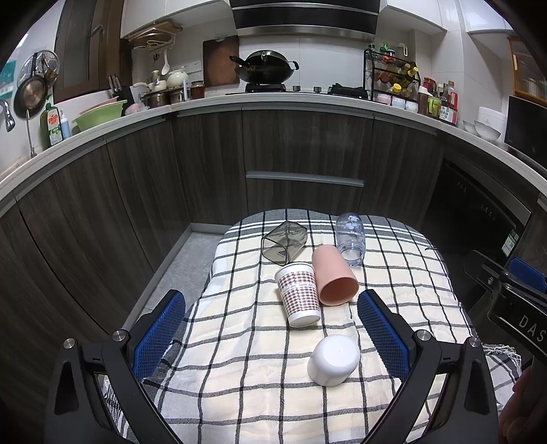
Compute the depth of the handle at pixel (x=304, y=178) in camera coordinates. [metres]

0.987 metres

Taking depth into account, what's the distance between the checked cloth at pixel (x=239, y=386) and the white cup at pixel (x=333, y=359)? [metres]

0.140 metres

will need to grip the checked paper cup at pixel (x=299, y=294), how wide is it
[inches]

2.3 inches

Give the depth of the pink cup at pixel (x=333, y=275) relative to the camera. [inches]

12.9 inches

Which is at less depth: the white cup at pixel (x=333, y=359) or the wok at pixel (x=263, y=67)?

the white cup

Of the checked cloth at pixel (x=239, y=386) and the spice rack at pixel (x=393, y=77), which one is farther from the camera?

the spice rack

